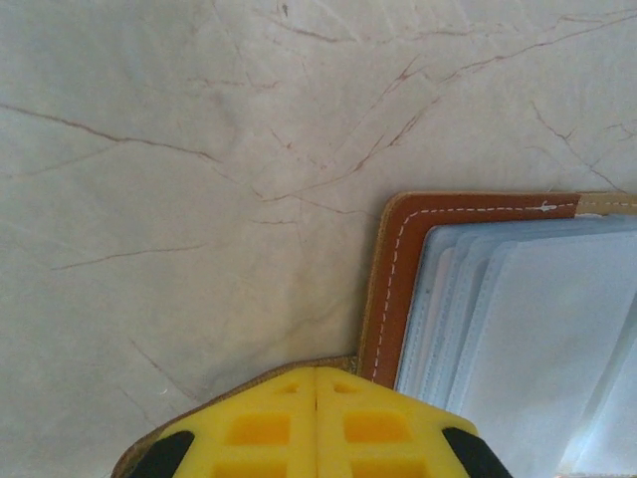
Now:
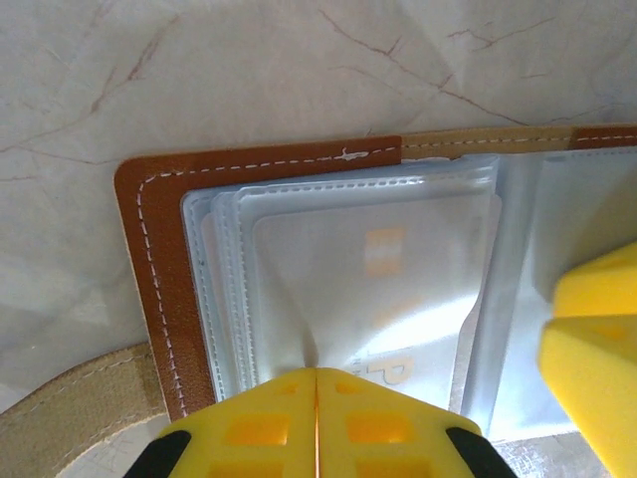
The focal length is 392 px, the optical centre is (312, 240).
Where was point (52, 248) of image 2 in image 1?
[287, 285]
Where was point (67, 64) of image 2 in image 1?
[351, 129]
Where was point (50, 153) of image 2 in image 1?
[313, 202]
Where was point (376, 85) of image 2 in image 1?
[551, 162]
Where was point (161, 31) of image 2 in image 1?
[424, 108]
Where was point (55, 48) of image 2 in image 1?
[347, 115]
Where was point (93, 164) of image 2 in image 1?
[342, 214]
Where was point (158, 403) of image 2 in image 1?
hidden
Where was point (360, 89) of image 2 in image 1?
[540, 164]
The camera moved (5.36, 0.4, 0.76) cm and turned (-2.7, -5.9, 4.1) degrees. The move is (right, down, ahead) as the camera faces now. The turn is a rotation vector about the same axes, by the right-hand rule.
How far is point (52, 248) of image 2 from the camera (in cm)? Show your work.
In image 1: (287, 285)
Lens distortion: small
Without the rotation = (287, 285) rotated by (2.7, 5.9, -4.1) degrees = (330, 267)
Disparity in x = 330 − 52 = 278 px
Pixels from centre = 330 − 312 = 18 px
Depth = (focal length × move right − pixels from centre × move ahead) ÷ disparity = (392 × 5.36 − 18 × 0.76) ÷ 278 = (2101.12 − 13.68) ÷ 278 = 2087.44 ÷ 278 = 7.5 cm
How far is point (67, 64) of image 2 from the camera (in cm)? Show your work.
In image 1: (351, 129)
Lens distortion: small
Without the rotation = (351, 129) rotated by (2.7, 5.9, -4.1) degrees = (384, 103)
Disparity in x = 384 − 67 = 317 px
Pixels from centre = 384 − 312 = 72 px
Depth = (focal length × move right − pixels from centre × move ahead) ÷ disparity = (392 × 5.36 − 72 × 0.76) ÷ 317 = (2101.12 − 54.72) ÷ 317 = 2046.4 ÷ 317 = 6.5 cm
